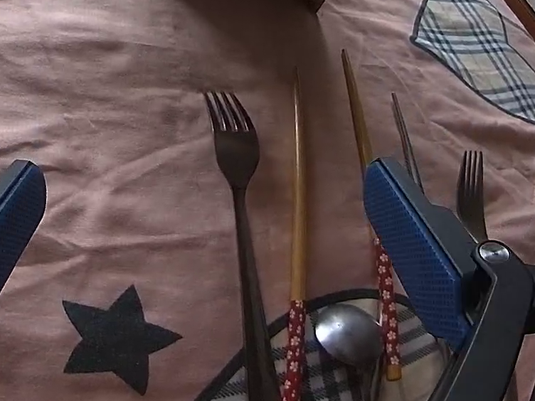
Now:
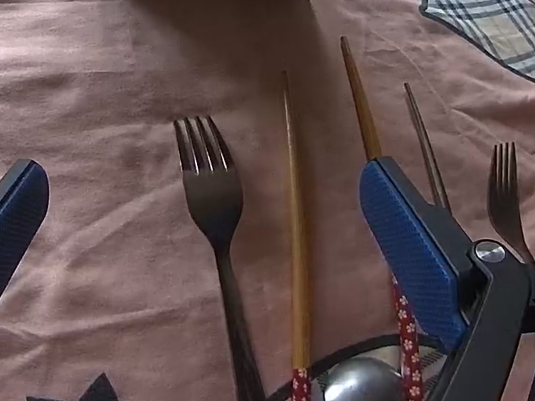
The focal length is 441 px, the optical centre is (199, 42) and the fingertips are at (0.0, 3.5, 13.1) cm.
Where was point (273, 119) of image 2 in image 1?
[284, 102]
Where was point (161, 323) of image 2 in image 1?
[184, 247]
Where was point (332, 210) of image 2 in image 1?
[326, 178]
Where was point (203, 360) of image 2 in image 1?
[217, 284]
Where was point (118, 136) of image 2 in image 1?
[159, 97]
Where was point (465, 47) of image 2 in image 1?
[446, 74]
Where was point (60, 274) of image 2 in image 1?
[104, 198]
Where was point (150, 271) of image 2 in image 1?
[179, 204]
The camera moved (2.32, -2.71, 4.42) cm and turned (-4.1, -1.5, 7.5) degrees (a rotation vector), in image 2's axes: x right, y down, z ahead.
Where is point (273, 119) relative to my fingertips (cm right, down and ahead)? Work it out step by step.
Same point in image 1: (284, 102)
Lens distortion: small
With the camera's turn undone = (284, 102) rotated by (4.1, 1.5, -7.5) degrees = (300, 58)
Shift in y = 58 - 119 = -61 px
Pixels from centre = 58 - 42 = 16 px
Depth = (focal length × move down - pixels from centre × move ahead) / shift = (441 × (-2.71) - 16 × 4.42) / (-61) = (-1195.11 - 70.72) / (-61) = -1265.83 / (-61) = 20.8 cm
Right of the camera = (x - centre x) × depth / focal length = (273 - 199) × 20.8 / 441 = 3.5 cm
Down from the camera = (y - centre y) × depth / focal length = (119 - 42) × 20.8 / 441 = 3.6 cm
From the fingertips = (right, down, depth) - fingertips = (3.5, 3.6, 20.8) - (0.0, 3.5, 13.1) = (3.5, 0.1, 7.7) cm
Would the fingertips close on that exact spot? no
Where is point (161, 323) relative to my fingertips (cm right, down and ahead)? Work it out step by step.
Same point in image 1: (184, 247)
Lens distortion: too large to triangulate
Depth ≈ 13.7 cm
Right of the camera ≈ -1.4 cm
Down from the camera ≈ 10.3 cm
From the fingertips = (right, down, depth) - fingertips = (-1.4, 10.3, 13.7) - (0.0, 3.5, 13.1) = (-1.4, 6.8, 0.6) cm
Would the fingertips close on that exact spot? no
